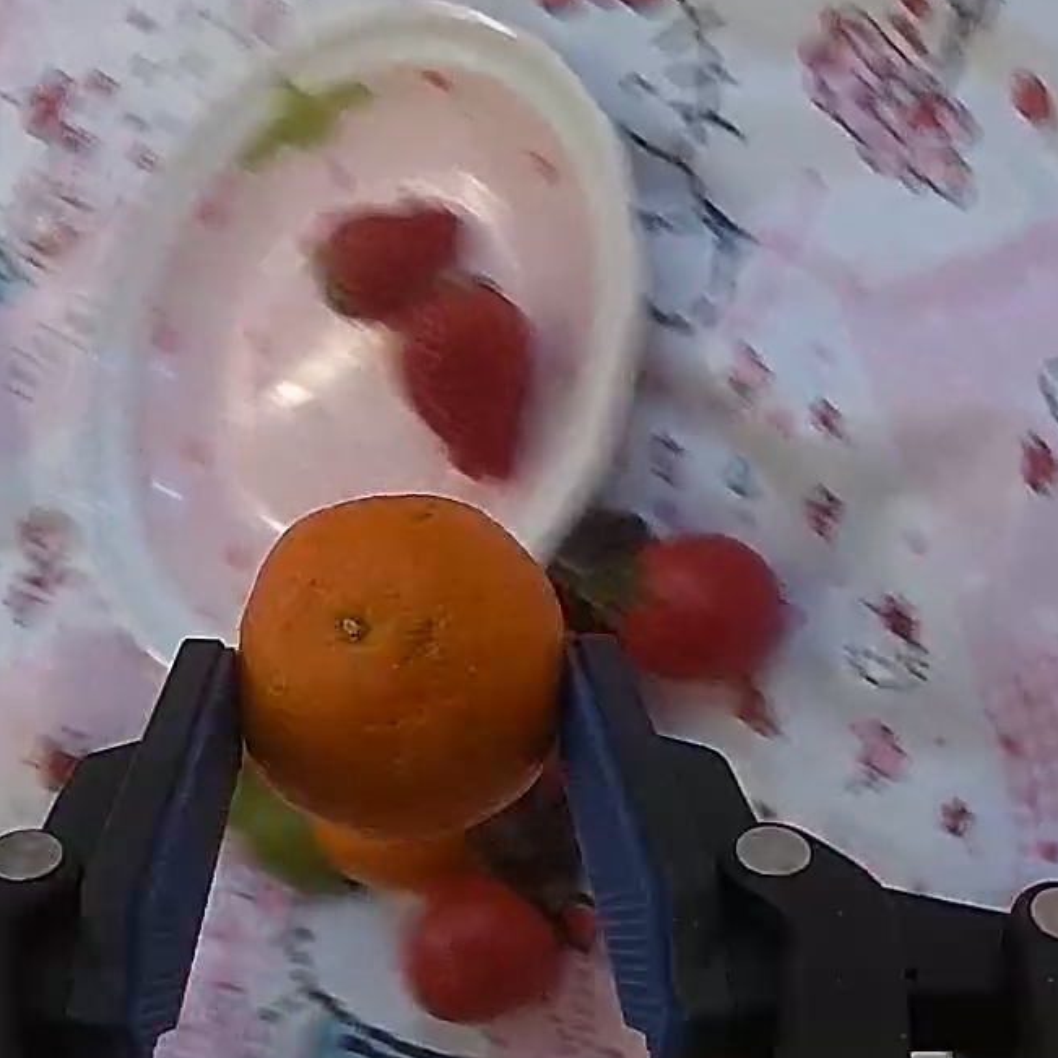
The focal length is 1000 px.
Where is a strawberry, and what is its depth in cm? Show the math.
Location: (460, 353)
Edges: (463, 278), (463, 472)
Span in the image = 472 − 278 = 194 px
Real span ≈ 4.6 cm
Distance from the camera = focal length × real span / span in the image = 1000 × 4.6 / 194 = 23.7 cm
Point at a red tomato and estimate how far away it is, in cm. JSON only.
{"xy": [480, 954], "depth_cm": 18.0}
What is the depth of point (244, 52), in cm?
33.4
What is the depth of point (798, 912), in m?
0.065
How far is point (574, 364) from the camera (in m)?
0.231
